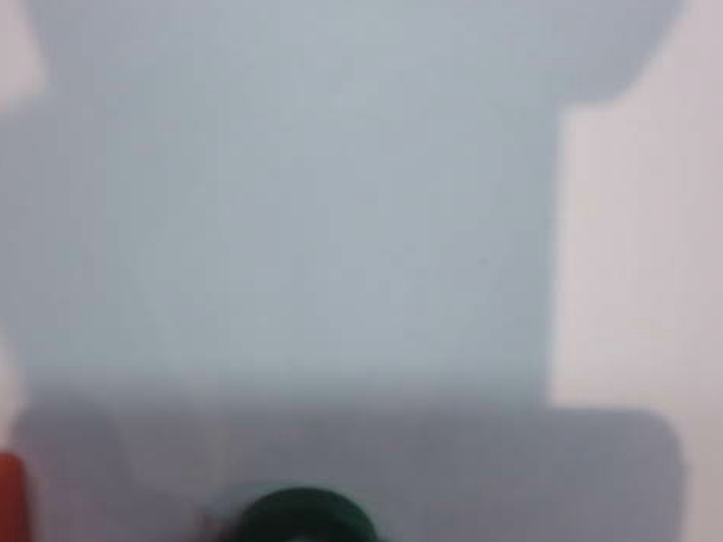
Depth of pixel (694, 355) from the viewer, in m?

Maybe 0.095 metres.

How far does pixel (439, 317) lie from the point of view of this shot, in m?

It's roughly 0.095 metres from the lens.

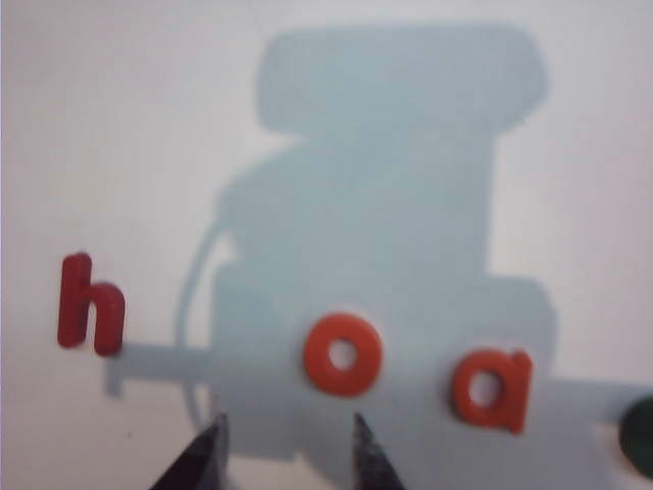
Depth of pixel (597, 97) from the viewer, in m?

Maybe 0.128 metres.

How far does pixel (168, 228) lie from the point of view of this shot, in m?

It's roughly 0.150 metres from the lens.

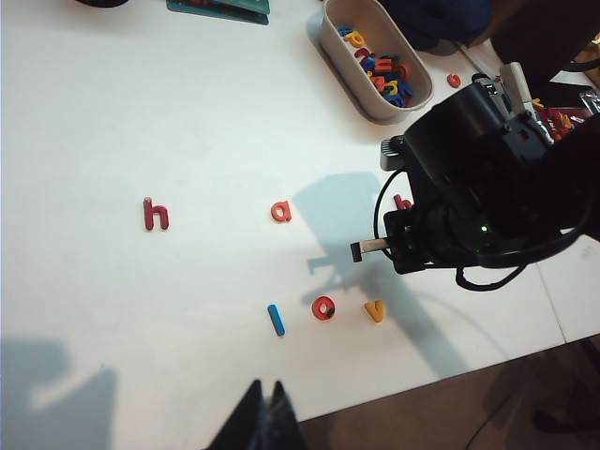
Depth of pixel (20, 397) from the viewer, in m?

Maybe 0.321 metres.

How far does pixel (491, 131) lie from the point of view of this shot, in m?

It's roughly 0.261 metres from the lens.

